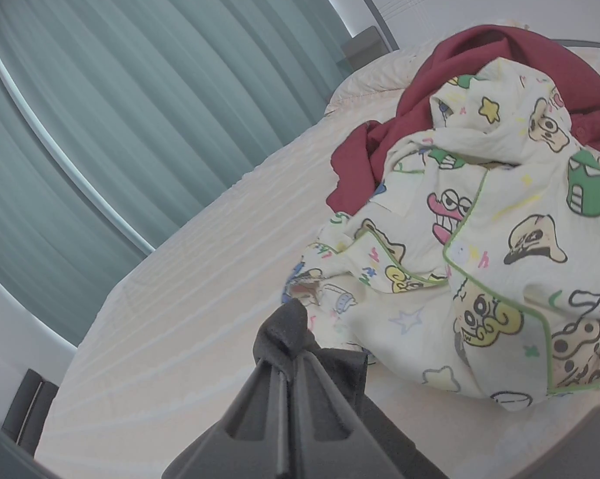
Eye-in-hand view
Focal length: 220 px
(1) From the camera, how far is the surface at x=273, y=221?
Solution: 0.432 m
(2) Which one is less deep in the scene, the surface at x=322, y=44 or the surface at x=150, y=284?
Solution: The surface at x=150, y=284
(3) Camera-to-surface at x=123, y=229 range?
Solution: 1.178 m
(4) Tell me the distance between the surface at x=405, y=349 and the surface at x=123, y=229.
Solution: 1.592 m
